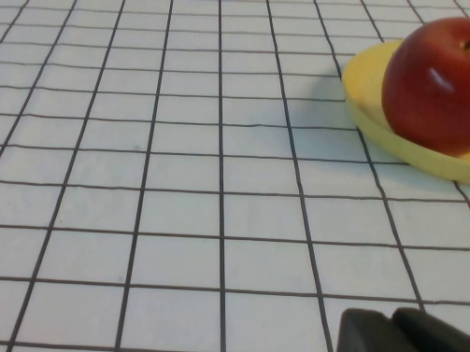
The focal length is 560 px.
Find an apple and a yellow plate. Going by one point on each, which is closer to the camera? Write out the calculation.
Apple: at (427, 75), depth ≈ 32.2 cm
Yellow plate: at (364, 70), depth ≈ 43.4 cm
Depths: 32.2 < 43.4
Answer: apple
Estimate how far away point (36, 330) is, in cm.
26.9
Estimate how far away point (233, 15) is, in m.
0.539
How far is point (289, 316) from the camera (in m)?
0.273
